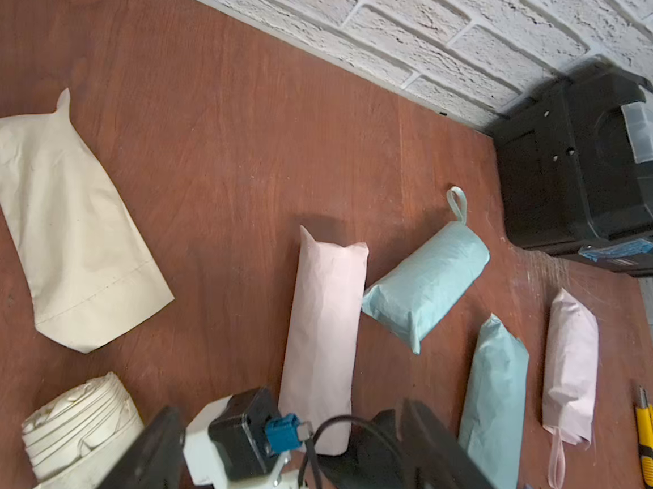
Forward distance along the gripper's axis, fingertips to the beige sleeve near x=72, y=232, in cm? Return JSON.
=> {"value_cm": 16.3}
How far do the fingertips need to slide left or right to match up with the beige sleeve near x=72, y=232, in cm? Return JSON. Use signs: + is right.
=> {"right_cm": -15.4}
